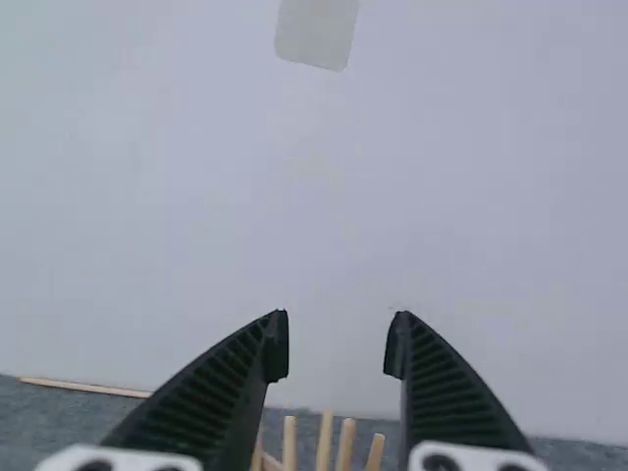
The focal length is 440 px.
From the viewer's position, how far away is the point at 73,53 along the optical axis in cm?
35.2

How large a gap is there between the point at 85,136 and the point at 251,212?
0.15 meters

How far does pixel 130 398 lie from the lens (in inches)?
17.22

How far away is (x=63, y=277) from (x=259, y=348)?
0.40 metres

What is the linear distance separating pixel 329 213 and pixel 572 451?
13.00 inches

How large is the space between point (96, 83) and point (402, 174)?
26.3 centimetres

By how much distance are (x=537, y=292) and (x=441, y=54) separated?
0.778 feet

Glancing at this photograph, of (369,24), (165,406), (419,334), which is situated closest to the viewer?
(165,406)

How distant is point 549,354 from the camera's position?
1.465 feet

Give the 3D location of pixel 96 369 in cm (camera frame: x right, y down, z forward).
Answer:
(-23.9, 14.1, 47.0)

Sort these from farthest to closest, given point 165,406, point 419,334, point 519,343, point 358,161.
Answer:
point 519,343 → point 358,161 → point 419,334 → point 165,406

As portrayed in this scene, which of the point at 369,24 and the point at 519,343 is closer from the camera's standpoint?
the point at 369,24

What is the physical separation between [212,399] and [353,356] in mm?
382

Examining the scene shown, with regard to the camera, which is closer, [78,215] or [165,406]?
[165,406]

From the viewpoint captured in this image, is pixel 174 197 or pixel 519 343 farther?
pixel 519 343

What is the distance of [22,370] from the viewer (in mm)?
473

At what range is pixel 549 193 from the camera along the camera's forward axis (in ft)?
1.26

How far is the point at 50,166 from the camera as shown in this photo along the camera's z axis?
388mm

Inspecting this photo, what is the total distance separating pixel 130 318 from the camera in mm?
446

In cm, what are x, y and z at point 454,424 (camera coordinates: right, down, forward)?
(2.5, 3.5, 8.3)

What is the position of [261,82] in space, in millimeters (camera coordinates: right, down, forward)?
(-49, -123, 357)

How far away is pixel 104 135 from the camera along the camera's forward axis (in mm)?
376

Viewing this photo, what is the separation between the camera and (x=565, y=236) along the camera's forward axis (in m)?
0.40
